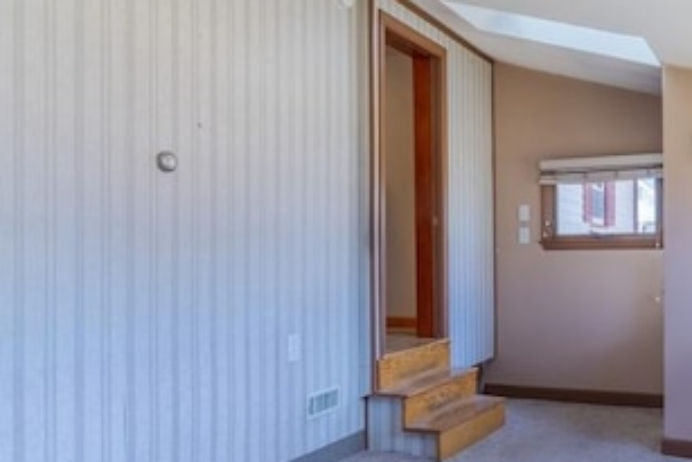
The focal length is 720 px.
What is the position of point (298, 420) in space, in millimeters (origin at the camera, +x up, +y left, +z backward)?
(-895, 208, -3447)

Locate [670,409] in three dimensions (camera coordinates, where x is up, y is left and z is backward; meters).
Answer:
(-0.93, -1.68, -3.49)

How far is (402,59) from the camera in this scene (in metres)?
5.49

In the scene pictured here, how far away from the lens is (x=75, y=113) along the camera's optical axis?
8.29 feet

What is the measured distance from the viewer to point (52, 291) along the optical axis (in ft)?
8.02

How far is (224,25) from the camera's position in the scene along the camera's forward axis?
10.2 ft

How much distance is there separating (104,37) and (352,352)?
6.39ft

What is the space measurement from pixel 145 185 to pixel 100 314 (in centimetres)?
49

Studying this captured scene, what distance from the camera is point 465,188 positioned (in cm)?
492

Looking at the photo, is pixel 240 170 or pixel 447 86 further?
pixel 447 86

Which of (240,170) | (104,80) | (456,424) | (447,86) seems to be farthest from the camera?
(447,86)

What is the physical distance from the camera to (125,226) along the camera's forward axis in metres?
2.68

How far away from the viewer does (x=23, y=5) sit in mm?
2394

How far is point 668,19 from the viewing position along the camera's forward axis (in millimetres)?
2796

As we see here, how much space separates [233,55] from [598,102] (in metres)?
2.82

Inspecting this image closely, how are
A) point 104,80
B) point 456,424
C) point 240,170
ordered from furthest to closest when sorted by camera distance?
1. point 456,424
2. point 240,170
3. point 104,80

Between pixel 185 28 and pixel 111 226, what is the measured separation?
0.84 m

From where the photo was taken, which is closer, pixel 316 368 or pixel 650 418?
pixel 316 368

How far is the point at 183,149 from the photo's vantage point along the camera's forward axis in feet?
9.55

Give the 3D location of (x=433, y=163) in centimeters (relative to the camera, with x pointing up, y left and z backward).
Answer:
(43, -57, -455)

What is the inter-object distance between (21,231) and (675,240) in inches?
114

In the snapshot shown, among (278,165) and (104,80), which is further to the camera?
(278,165)

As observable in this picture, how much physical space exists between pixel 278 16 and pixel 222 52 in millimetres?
425
